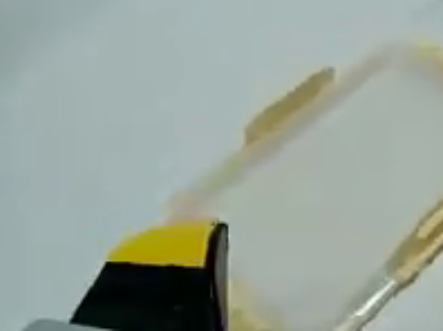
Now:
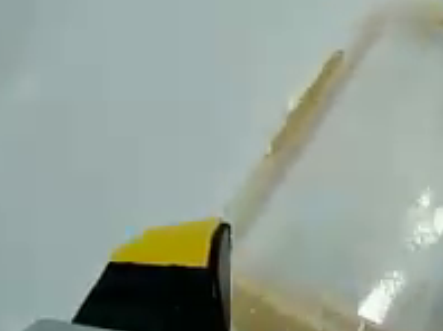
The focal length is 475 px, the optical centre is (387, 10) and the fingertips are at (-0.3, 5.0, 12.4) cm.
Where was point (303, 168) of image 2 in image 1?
[272, 164]
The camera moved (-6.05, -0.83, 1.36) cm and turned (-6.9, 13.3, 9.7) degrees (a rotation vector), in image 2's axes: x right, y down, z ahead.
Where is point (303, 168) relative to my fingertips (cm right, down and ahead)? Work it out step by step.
Match in image 1: (272, 164)
Lens distortion: significant, but it mostly cancels in the depth
Without the rotation = (272, 164) rotated by (6.9, -13.3, -9.7) degrees = (178, 140)
Shift in x = 178 − 303 = -125 px
Pixels from centre = 178 − 387 = -209 px
Depth = (focal length × move right − pixels from centre × move ahead) / shift = (475 × (-6.05) − (-209) × 1.36) / (-125) = (-2873.75 − (-284.24)) / (-125) = -2589.51 / (-125) = 20.7 cm
Right of the camera ≈ -3.8 cm
Down from the camera ≈ 7.3 cm
From the fingertips = (right, down, depth) − fingertips = (-3.8, 7.3, 20.7) − (-0.3, 5.0, 12.4) = (-3.5, 2.3, 8.3) cm
Between the fingers? no
